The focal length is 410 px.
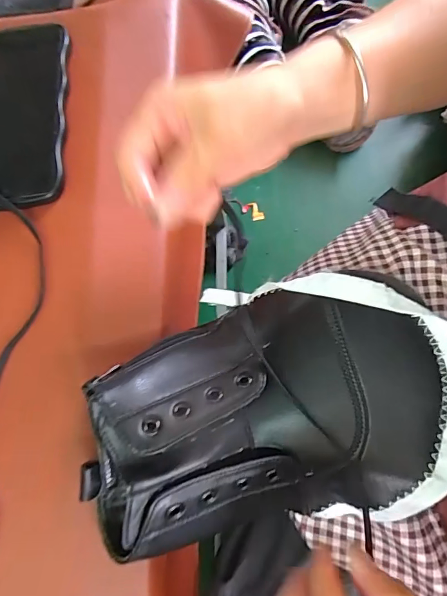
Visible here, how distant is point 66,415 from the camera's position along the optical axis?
0.898 ft

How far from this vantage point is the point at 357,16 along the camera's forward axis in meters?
1.007

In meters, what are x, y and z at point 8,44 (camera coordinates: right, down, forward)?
(-0.183, -0.217, 0.332)

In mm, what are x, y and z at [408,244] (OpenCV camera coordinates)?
(135, -40, 296)

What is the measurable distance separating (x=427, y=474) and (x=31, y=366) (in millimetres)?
259

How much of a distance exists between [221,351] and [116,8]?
1.057ft

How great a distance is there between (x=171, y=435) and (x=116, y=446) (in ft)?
0.102

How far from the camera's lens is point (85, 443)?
27.1cm

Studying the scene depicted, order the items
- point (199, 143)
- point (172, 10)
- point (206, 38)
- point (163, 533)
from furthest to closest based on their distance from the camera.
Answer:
point (206, 38)
point (172, 10)
point (163, 533)
point (199, 143)

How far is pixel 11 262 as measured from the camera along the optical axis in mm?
296

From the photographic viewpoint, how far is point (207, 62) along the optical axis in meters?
0.450

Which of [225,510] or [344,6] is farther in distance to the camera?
[344,6]

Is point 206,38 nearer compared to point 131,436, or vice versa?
point 131,436

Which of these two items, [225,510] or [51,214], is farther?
[51,214]

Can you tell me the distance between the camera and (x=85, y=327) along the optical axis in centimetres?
28.6

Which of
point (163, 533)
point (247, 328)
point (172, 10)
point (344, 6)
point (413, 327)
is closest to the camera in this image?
point (163, 533)

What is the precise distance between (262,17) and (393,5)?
981 mm

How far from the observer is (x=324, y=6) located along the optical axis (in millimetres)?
1031

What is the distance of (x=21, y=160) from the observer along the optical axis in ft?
1.012

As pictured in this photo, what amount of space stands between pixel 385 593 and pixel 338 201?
93.9 cm

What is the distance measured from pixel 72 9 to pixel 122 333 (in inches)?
11.47

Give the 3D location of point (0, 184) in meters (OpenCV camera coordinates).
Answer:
(-0.166, -0.085, 0.297)

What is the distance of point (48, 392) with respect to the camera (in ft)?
0.902
